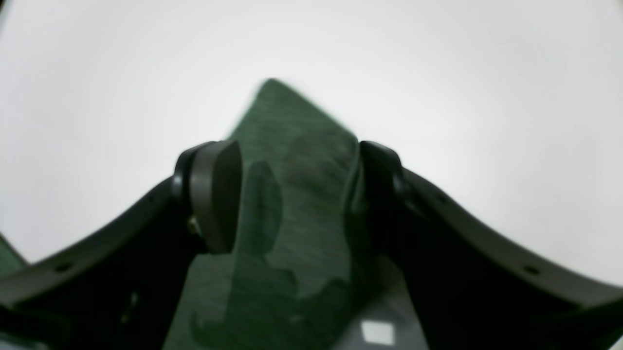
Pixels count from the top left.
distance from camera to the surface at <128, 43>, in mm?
162 mm, roughly.
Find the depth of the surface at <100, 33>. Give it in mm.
171 mm from the camera.
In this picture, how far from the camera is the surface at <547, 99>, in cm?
Somewhere near 9.6 cm.
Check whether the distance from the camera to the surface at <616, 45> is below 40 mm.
No.
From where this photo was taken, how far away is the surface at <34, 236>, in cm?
Looks like 17.8 cm.
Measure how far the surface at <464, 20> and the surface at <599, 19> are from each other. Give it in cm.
Looks like 4.5 cm.
